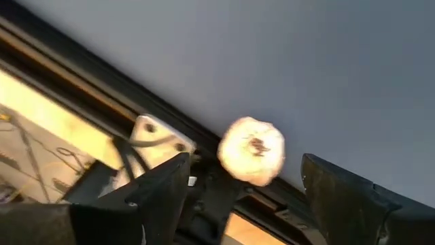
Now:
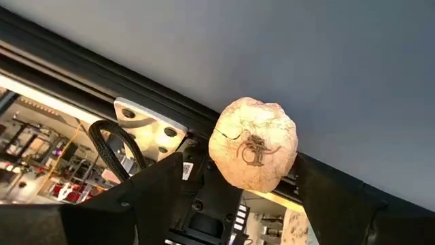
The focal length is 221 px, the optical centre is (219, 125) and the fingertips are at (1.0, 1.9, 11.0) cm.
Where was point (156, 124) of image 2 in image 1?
[171, 139]
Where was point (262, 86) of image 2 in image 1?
[260, 107]
